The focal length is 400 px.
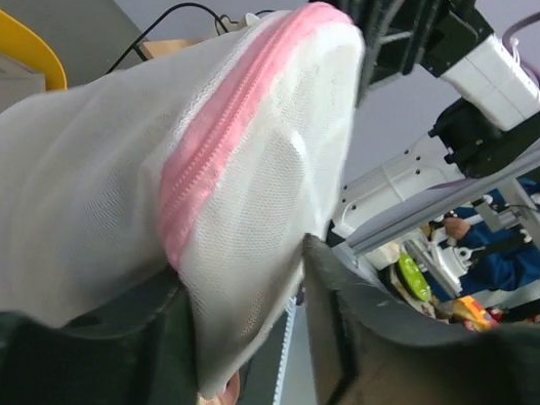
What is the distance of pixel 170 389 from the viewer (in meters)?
0.08

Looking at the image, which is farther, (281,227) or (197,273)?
(281,227)

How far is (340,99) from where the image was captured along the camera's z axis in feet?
0.44

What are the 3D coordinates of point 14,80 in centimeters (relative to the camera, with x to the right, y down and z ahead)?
(-22.9, -10.9, 34.4)

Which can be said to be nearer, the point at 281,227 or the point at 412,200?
the point at 281,227

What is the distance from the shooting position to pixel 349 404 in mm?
71

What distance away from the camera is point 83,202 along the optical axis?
115 mm

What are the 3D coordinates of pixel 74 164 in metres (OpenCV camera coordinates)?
(-0.062, -0.012, 0.124)

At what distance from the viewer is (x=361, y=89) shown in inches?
6.95

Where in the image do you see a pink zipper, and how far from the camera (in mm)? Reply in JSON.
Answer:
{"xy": [217, 152], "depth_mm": 101}

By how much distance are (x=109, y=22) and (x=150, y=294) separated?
29.87 inches

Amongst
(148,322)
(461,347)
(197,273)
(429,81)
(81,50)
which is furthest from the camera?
(429,81)

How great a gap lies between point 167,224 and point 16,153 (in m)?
0.08

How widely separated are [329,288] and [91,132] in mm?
88

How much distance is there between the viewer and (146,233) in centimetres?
10.9

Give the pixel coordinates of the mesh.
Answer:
[125,173]

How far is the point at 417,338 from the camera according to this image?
4.2cm

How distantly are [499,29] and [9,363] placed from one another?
2.799ft

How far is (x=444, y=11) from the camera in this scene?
11.61 inches
